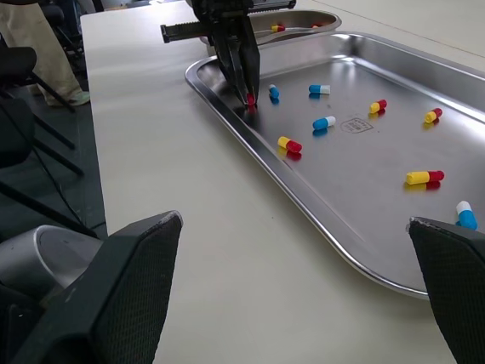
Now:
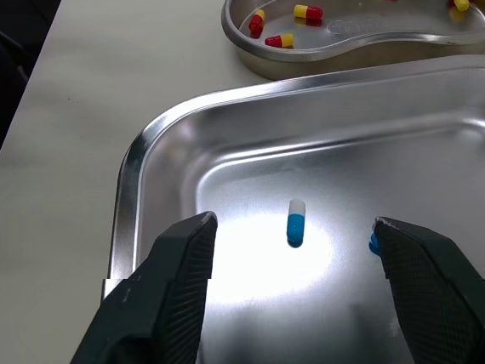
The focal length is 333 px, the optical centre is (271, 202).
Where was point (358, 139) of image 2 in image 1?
[287, 70]
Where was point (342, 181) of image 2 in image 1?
[285, 82]
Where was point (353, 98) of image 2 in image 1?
[279, 48]
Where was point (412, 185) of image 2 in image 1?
[318, 78]
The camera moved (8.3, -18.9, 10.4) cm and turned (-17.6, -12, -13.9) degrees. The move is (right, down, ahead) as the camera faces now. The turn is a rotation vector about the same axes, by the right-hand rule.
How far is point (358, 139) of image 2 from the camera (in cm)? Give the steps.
Same point in image 1: (287, 70)
Lens distortion: small
With the camera's turn undone = (287, 70) rotated by (17.6, 12, 13.9) degrees = (424, -60)
Disparity in y = -60 - 139 = -199 px
Pixels from centre = -60 - 202 = -262 px
Depth = (focal length × move down - pixels from centre × move ahead) / disparity = (333 × (-18.9) - (-262) × 10.4) / (-199) = (-6293.7 - (-2724.8)) / (-199) = -3568.9 / (-199) = 17.9 cm
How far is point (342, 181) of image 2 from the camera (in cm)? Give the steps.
Same point in image 1: (285, 82)
Lens distortion: small
With the camera's turn undone = (285, 82) rotated by (17.6, 12, 13.9) degrees = (416, -43)
Disparity in y = -43 - 181 = -224 px
Pixels from centre = -43 - 202 = -245 px
Depth = (focal length × move down - pixels from centre × move ahead) / disparity = (333 × (-18.9) - (-245) × 10.4) / (-224) = (-6293.7 - (-2548)) / (-224) = -3745.7 / (-224) = 16.7 cm
